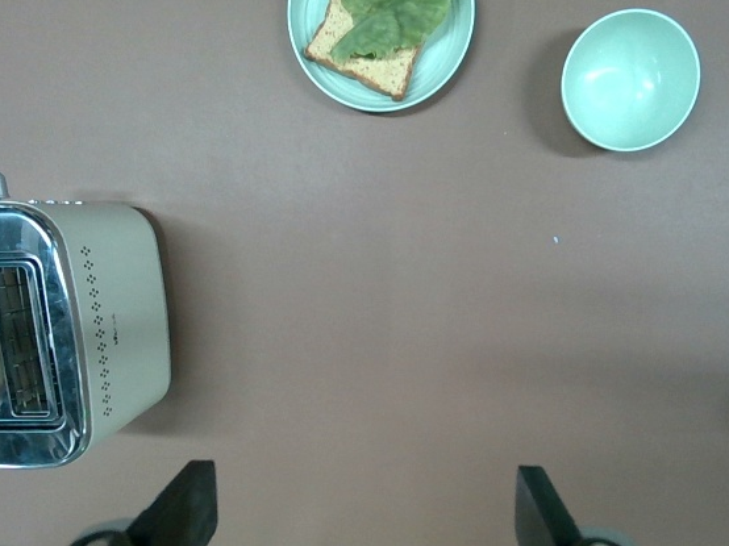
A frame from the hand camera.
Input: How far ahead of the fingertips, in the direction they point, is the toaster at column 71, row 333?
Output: About 28.6 centimeters.
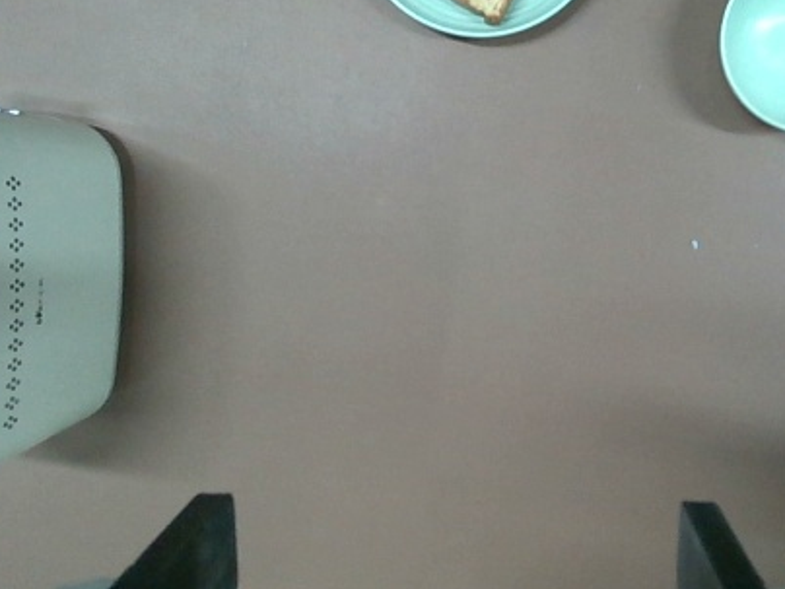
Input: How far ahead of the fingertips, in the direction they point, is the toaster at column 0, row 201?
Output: About 30.5 centimeters.
